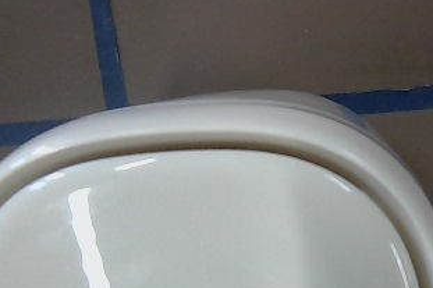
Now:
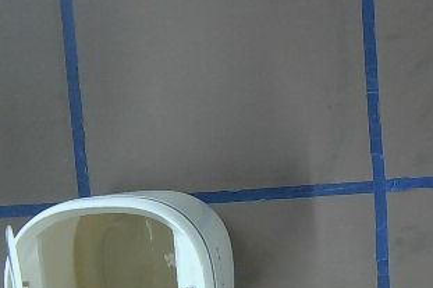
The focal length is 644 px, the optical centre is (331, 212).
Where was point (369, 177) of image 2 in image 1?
out of view
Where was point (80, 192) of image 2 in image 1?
[108, 98]
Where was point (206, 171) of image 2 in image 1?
[349, 52]
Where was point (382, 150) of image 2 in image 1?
out of view
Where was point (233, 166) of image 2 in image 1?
[401, 40]
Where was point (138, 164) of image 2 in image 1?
[218, 41]
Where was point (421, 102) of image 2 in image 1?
out of view
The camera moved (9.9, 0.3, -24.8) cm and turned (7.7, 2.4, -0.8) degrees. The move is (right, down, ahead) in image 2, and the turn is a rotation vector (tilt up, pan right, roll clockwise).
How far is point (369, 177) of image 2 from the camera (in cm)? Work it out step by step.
In image 1: out of view, so can't triangulate
Estimated depth ~ 52.6 cm
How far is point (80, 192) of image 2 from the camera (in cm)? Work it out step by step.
In image 1: (108, 98)
Lens distortion: small
Without the rotation = (108, 98) rotated by (-7.7, -2.4, 0.8) degrees = (82, 181)
Disparity in y = 181 - 192 = -11 px
Pixels from centre = 181 - 212 = -31 px
Depth = (focal length * move down - pixels from centre * move ahead) / disparity = (644 * 0.3 - (-31) * (-24.8)) / (-11) = (193.2 - 768.8) / (-11) = -575.6 / (-11) = 52.3 cm
